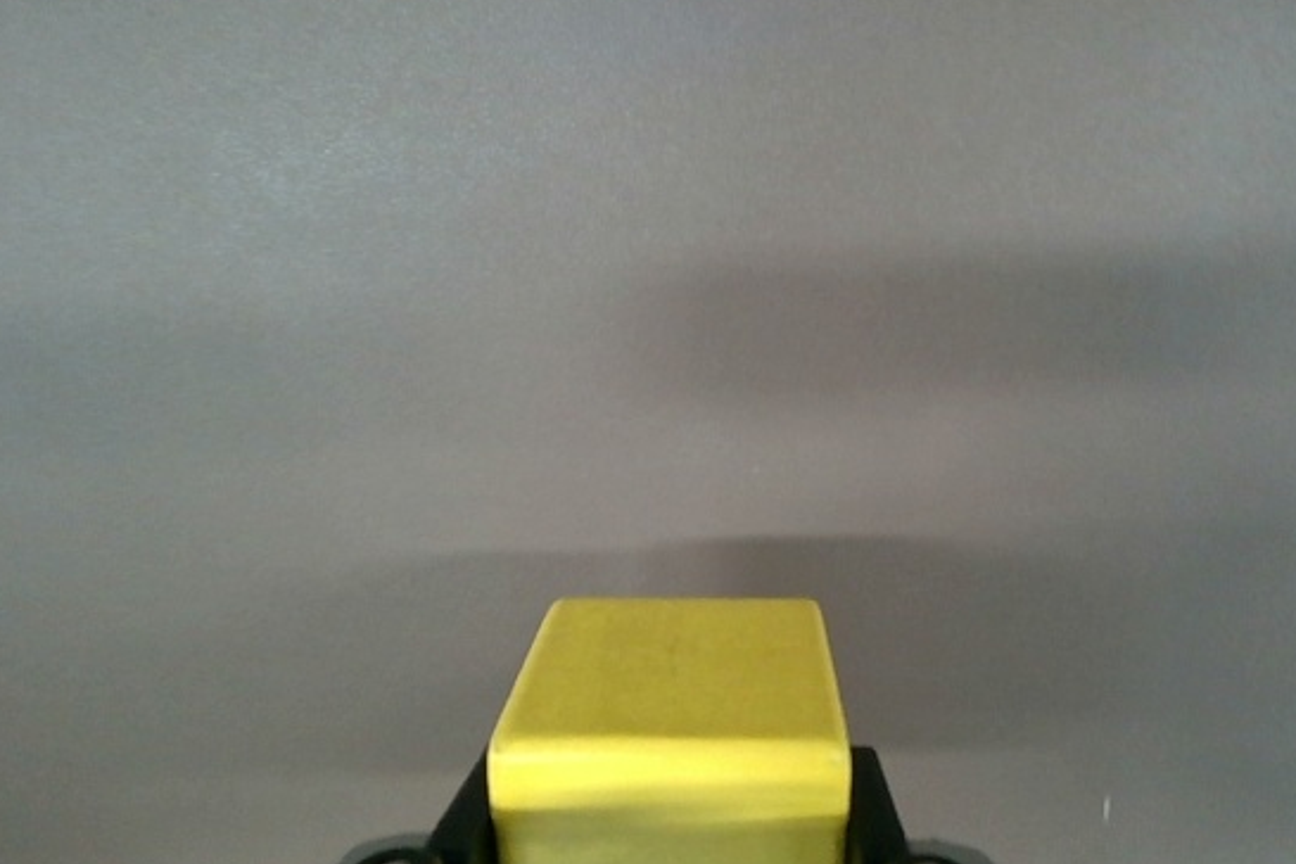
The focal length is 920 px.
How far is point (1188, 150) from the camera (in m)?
0.20
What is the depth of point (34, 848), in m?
0.24
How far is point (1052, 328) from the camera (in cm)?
20.4
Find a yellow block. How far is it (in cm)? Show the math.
Position in the image: (672, 737)
Endpoints: (492, 812), (846, 812)
Size in pixels = 846 - 492 = 354 px
True size: about 4.8 cm
Depth = focal length * true size / size in pixels = 920 * 4.8 / 354 = 12.5 cm
